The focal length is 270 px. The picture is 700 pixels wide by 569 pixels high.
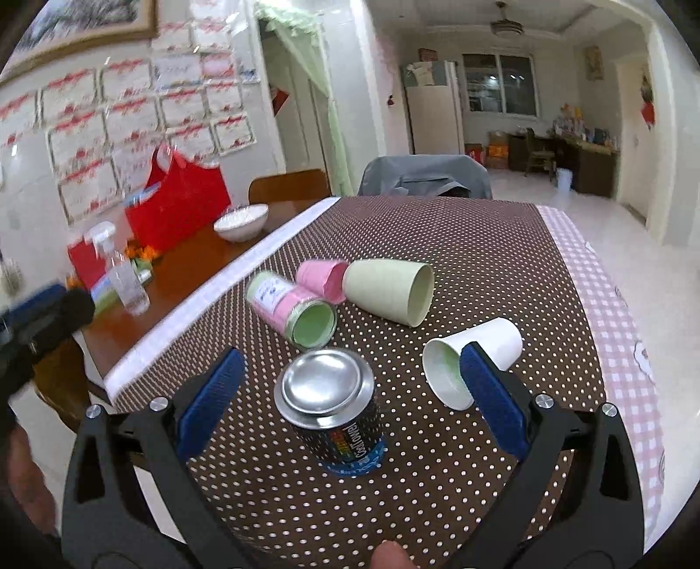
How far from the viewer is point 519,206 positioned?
608mm

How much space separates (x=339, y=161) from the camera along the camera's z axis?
2329mm

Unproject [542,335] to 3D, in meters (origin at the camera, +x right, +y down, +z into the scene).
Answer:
(0.235, 0.079, 0.266)

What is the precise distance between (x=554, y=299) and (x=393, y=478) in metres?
0.32

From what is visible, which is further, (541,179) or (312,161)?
(541,179)

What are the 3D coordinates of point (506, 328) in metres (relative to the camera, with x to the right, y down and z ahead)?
(0.152, 0.056, 0.230)

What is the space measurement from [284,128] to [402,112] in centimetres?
157.9

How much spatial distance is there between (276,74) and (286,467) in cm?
269.0

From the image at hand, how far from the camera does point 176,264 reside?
0.66m

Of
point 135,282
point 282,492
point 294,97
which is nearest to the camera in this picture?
point 282,492

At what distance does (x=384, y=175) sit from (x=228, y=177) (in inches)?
31.93

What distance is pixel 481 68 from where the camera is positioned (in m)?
3.29

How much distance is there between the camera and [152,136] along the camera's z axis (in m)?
0.80

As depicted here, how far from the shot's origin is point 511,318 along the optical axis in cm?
30.7

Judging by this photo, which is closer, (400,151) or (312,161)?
(312,161)

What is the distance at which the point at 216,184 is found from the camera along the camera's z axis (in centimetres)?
94.7

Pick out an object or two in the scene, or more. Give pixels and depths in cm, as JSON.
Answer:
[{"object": "pink-labelled green cup", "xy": [290, 309], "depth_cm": 30.4}, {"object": "beige cup", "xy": [386, 291], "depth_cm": 31.1}, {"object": "pink cup", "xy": [321, 278], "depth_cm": 37.8}, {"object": "white paper cup", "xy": [497, 344], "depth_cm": 21.5}, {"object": "dotted tablecloth", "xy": [481, 262], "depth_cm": 42.4}]

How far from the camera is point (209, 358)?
330 mm
